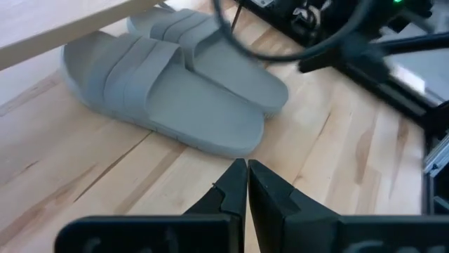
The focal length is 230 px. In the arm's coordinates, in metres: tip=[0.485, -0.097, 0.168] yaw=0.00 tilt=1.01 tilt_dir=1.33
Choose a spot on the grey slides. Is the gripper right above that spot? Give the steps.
Grey slides: at (168, 91)
Going straight down, the gripper lands at: (181, 231)
Offset right in the image ≈ -0.040 m
Offset up in the image ≈ 0.152 m
Image right, in the arm's axes = (cos(yaw), sin(yaw)) = (cos(0.00), sin(0.00)) = (1.000, 0.000)
Image up, in the arm's axes = (-sin(yaw), cos(yaw)) = (0.000, 1.000)
Move = offset right × image right + offset up × image up = -0.040 × (1.000, 0.000) + 0.152 × (0.000, 1.000) = (-0.040, 0.152) m
New position = tip + move = (0.485, -0.097) + (-0.040, 0.152) = (0.445, 0.055) m
Distance to move = √((-0.040)² + 0.152²) = 0.157 m
Lined up (within 0.02 m)? 0.157 ≥ 0.02, so no
